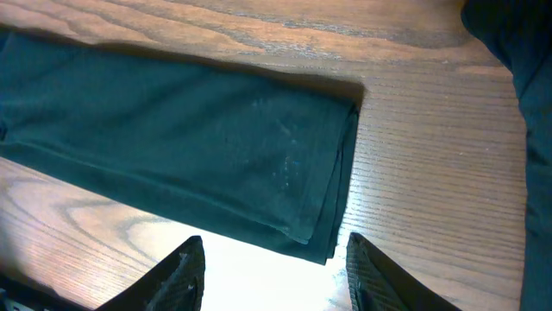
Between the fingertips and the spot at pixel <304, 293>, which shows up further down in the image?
the spot at pixel <304, 293>
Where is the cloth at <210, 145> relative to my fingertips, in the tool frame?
6.1 cm left, 3.1 cm down, 17.1 cm forward
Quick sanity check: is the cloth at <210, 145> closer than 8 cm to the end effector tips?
no
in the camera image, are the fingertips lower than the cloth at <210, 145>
yes
